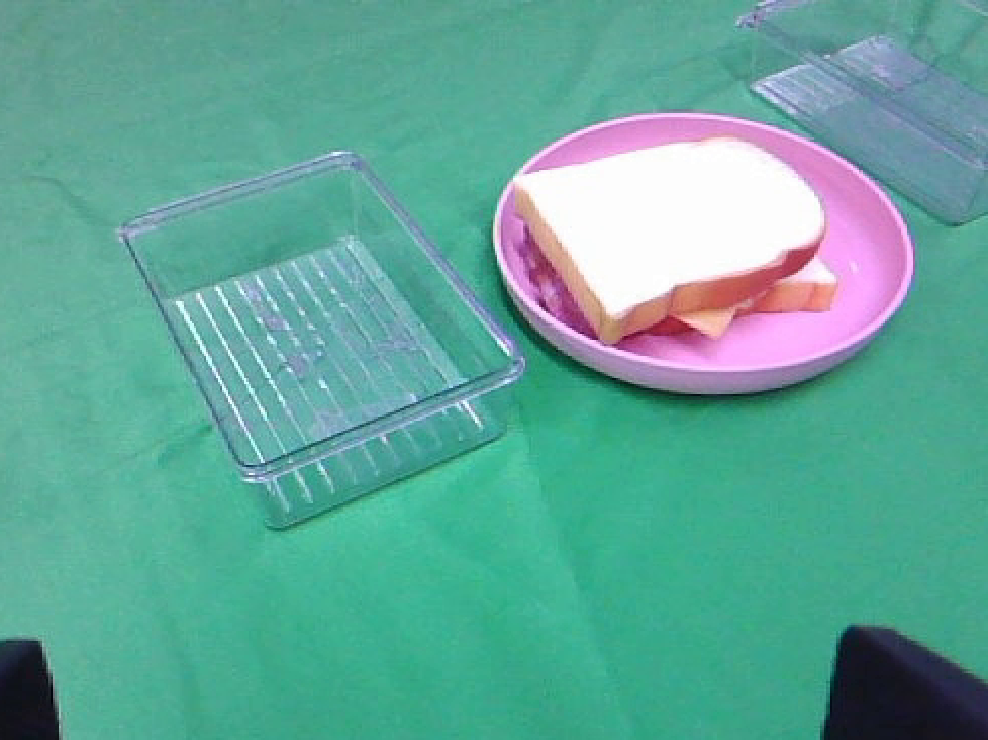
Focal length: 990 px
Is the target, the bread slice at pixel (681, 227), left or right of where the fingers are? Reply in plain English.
Horizontally, the bread slice at pixel (681, 227) is offset from the gripper to the right.

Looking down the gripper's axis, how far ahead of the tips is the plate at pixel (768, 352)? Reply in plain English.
The remaining forward travel before the fingers are even with the plate is 14.7 inches.

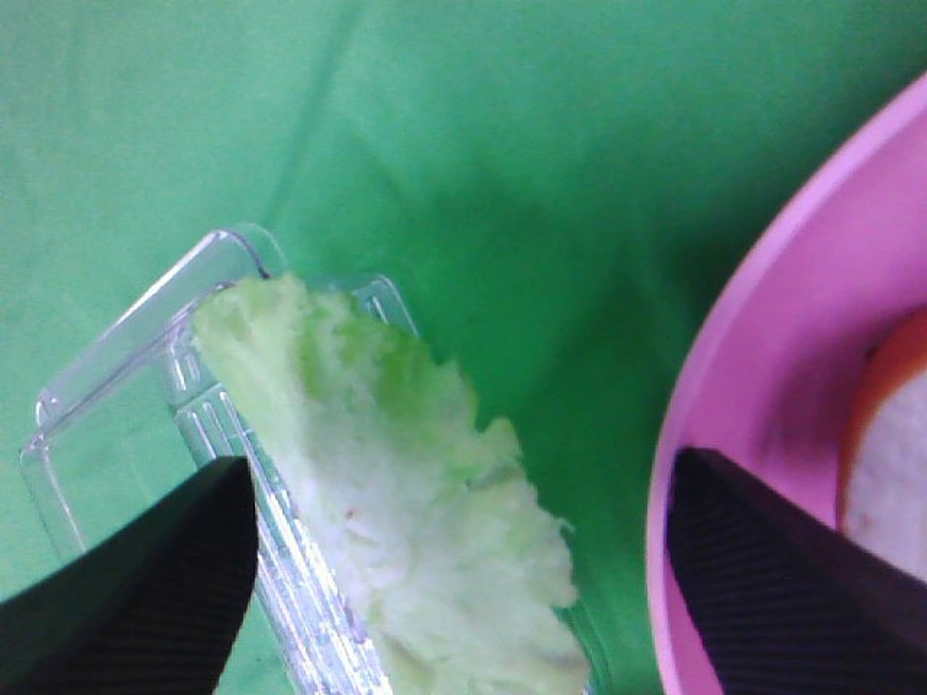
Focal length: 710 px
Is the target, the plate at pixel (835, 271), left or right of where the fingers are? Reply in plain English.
Horizontally, the plate is offset from the gripper to the right.

